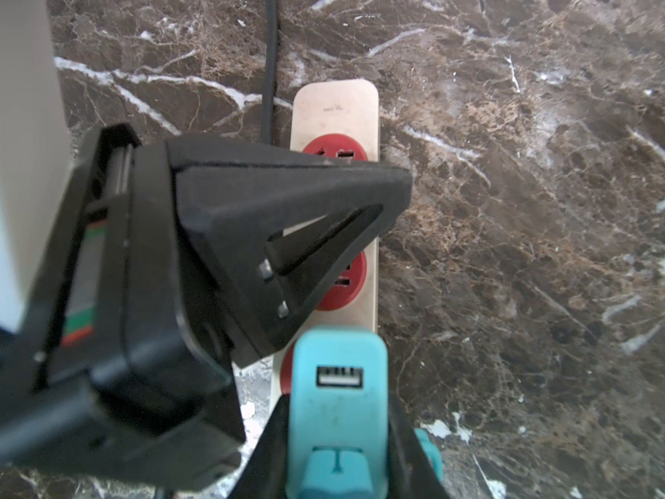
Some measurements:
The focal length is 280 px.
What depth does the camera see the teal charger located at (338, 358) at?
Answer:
Approx. 7.6 centimetres
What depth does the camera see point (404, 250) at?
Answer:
Approx. 15.9 centimetres
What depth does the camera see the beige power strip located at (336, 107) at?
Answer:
Approx. 14.4 centimetres
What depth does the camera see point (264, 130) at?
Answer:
Approx. 17.7 centimetres
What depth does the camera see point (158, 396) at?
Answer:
Approx. 4.9 centimetres
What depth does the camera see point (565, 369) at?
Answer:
Approx. 14.2 centimetres
